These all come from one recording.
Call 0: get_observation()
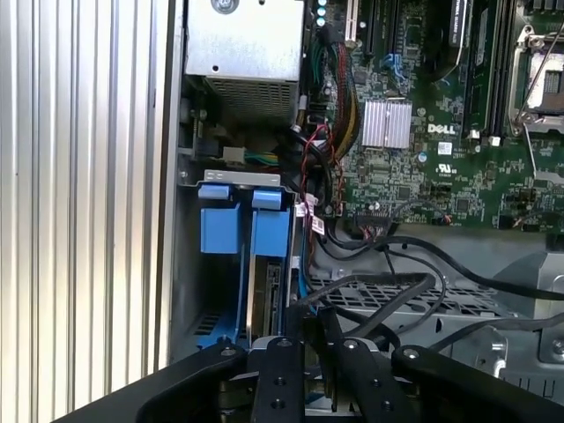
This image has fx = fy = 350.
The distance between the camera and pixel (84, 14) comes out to 13.5 in.
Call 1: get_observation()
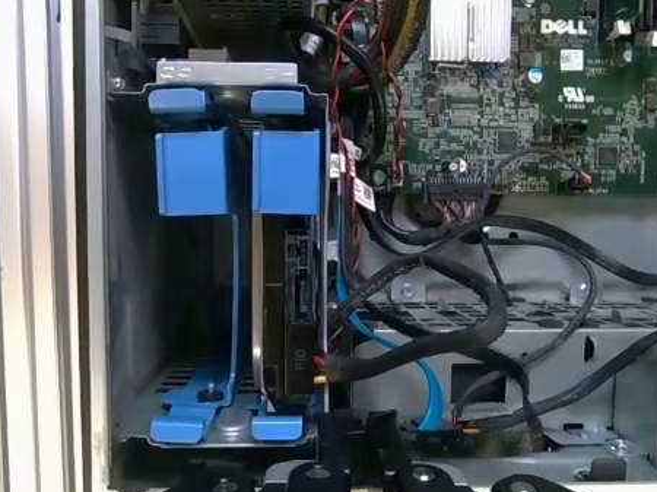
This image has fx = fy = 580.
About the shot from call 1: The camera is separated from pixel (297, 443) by 7.2 in.
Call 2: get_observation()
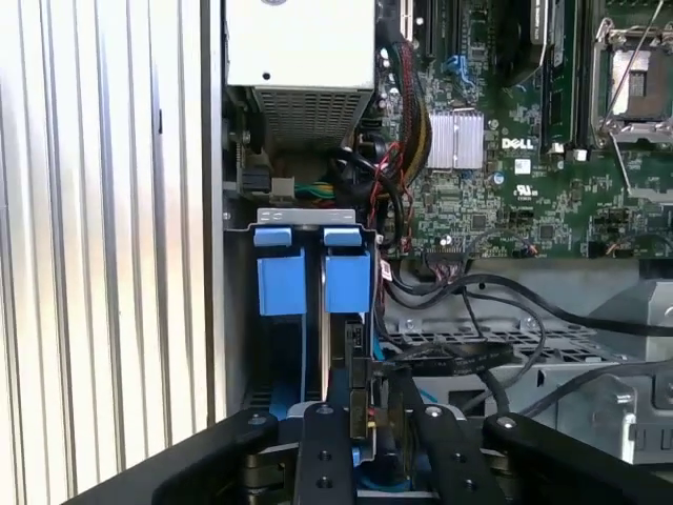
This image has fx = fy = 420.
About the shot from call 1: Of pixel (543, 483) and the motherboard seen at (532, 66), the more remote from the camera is the motherboard seen at (532, 66).
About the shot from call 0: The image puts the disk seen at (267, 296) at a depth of 8.4 in.
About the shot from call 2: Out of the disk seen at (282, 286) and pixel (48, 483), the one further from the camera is pixel (48, 483).
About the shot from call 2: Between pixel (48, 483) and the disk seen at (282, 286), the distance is 11.9 in.
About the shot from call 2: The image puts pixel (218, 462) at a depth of 3.6 in.
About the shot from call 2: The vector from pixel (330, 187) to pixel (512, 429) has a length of 7.6 in.
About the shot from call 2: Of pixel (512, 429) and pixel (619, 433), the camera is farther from pixel (619, 433).
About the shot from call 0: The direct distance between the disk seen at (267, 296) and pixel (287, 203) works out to 2.3 in.
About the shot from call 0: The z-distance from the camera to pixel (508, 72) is 12.4 in.
